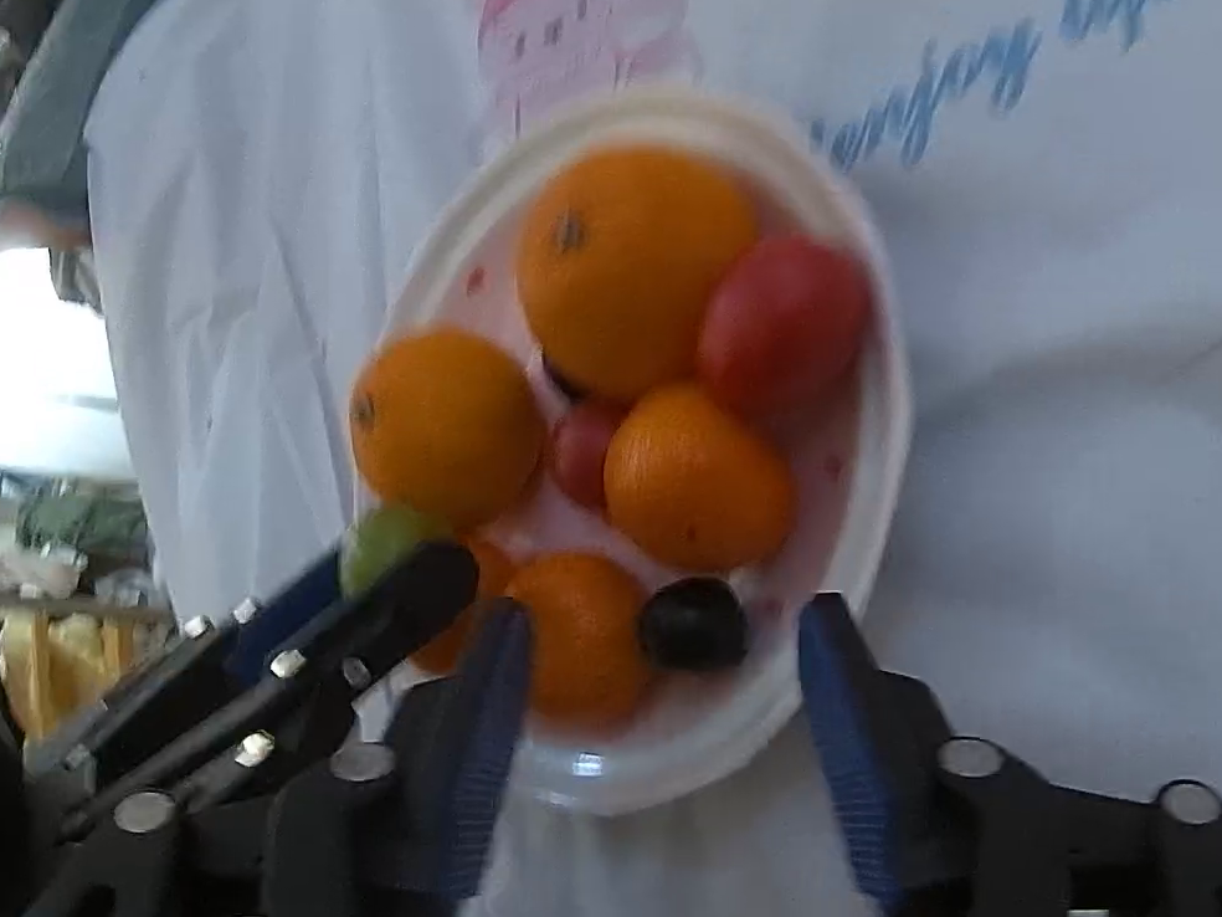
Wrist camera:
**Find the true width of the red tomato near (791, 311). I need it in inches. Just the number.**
1.2

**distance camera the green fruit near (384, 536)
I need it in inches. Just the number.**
6.6

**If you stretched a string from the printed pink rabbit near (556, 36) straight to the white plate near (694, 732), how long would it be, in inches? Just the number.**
9.1

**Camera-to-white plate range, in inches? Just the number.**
6.5

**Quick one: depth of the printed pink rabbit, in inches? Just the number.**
9.9

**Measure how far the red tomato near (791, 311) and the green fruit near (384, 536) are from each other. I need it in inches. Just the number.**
4.1

